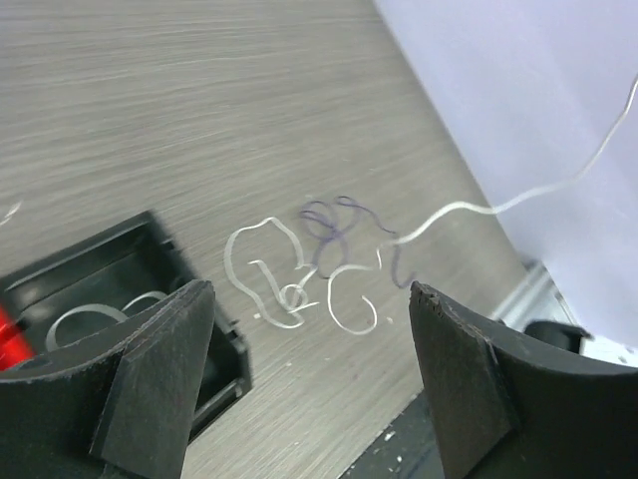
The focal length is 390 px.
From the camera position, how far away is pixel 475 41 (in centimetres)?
68.9

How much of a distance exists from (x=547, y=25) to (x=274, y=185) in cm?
50.8

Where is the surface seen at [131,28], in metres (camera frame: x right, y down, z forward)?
(-0.219, -0.247, 0.448)

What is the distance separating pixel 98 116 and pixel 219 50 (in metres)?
0.190

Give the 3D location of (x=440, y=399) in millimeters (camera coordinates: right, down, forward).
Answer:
(34, 45, 111)

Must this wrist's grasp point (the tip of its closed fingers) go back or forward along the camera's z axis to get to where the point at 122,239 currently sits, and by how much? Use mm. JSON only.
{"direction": "forward", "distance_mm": 159}

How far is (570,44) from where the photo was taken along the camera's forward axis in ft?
1.955

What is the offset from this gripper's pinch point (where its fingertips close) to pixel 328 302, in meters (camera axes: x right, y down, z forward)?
(0.014, 0.055, 0.322)

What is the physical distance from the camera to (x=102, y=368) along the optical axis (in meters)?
0.070

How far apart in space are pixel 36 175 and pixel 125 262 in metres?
0.110

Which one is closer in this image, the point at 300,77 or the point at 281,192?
the point at 281,192

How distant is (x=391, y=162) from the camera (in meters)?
0.617

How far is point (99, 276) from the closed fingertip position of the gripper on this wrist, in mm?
276

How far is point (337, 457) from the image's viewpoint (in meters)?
0.414

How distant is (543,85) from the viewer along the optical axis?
641 mm

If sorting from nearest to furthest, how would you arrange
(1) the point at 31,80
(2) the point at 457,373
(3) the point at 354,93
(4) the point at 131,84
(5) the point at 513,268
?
1. (2) the point at 457,373
2. (1) the point at 31,80
3. (4) the point at 131,84
4. (3) the point at 354,93
5. (5) the point at 513,268

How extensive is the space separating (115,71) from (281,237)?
256 millimetres

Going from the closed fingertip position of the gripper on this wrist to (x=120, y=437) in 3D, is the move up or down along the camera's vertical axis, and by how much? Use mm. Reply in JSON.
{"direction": "down", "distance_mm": 20}

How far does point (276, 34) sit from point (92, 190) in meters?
0.361

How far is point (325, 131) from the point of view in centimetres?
56.2

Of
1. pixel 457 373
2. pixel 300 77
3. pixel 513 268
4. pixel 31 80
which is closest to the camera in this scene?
pixel 457 373

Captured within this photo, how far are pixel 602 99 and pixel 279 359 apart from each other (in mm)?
614

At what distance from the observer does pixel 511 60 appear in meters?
0.660

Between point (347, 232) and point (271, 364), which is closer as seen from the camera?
point (271, 364)

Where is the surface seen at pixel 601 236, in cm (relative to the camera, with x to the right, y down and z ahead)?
(48.4, -1.0, 66.6)

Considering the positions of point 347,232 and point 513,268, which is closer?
point 347,232

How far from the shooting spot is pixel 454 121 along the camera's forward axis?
0.752 meters
